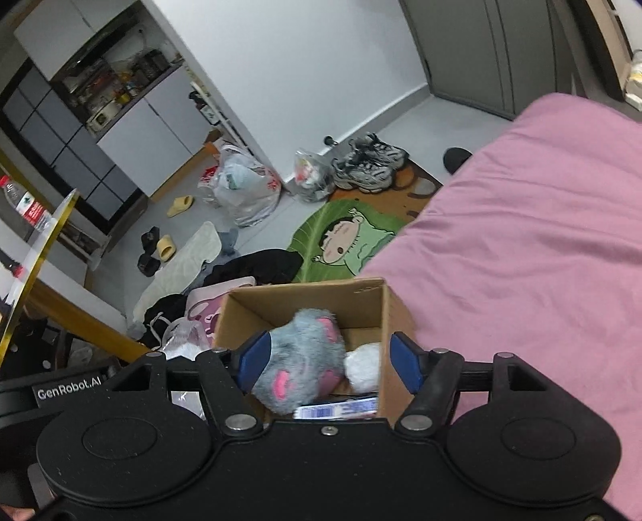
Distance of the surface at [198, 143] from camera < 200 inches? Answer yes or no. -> Yes.
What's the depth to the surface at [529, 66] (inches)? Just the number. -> 27.5
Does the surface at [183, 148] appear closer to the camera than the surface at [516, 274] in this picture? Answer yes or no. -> No.
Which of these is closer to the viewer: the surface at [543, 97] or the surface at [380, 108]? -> surface at [543, 97]
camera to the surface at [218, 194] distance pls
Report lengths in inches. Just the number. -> 43.4
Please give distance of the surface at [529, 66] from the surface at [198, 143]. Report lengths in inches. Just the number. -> 80.6
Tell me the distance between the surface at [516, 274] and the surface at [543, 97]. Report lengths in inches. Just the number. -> 14.3
